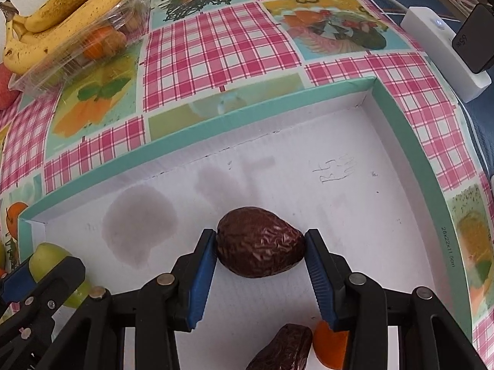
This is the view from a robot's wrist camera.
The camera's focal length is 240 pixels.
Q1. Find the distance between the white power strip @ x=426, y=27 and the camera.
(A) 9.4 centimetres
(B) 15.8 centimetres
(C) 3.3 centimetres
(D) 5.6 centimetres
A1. B

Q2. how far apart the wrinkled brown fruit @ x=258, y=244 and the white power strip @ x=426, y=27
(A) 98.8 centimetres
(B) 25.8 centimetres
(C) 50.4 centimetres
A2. B

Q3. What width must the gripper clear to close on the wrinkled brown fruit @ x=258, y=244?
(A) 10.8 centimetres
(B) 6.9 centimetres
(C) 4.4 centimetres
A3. C

